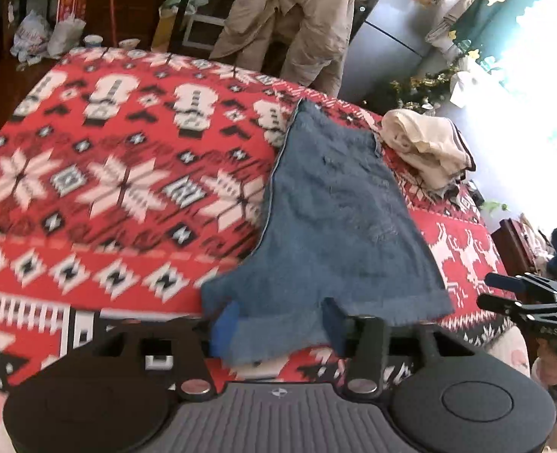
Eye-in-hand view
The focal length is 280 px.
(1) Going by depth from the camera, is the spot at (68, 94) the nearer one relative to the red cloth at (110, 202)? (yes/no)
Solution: no
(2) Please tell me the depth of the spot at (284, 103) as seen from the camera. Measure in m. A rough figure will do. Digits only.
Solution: 0.48
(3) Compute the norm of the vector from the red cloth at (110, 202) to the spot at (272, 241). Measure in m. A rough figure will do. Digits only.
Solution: 0.17
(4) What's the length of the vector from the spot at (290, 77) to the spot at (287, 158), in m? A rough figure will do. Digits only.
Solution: 0.96
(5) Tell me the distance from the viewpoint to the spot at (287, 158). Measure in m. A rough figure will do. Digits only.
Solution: 0.34
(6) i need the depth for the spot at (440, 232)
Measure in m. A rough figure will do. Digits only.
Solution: 0.45
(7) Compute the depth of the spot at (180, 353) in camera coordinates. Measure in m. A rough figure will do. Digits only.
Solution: 0.07
